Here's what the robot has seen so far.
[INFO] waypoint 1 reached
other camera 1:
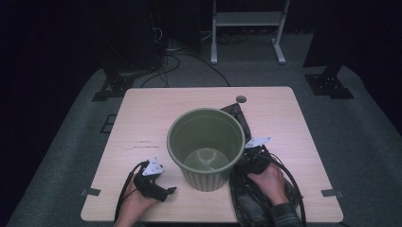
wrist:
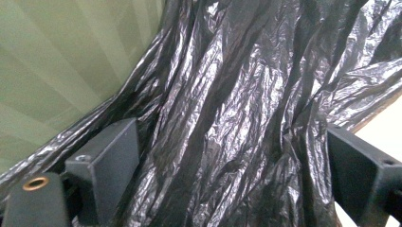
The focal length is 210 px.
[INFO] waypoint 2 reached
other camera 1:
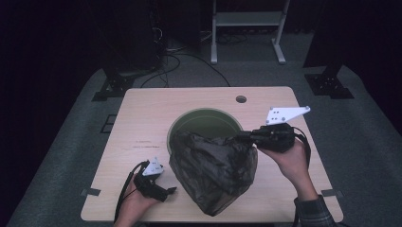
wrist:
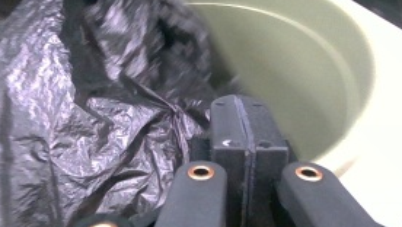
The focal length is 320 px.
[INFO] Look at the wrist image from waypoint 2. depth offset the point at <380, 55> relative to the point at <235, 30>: -10.7 cm
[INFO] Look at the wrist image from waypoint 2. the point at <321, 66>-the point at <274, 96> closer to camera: the point at <321, 66>
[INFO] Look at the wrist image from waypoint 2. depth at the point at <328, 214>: 6.1 cm
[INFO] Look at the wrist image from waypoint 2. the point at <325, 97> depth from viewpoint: 22.5 cm
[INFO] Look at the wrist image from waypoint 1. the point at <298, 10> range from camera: 13.8 cm
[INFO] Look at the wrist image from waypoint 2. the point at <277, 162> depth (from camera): 8.0 cm
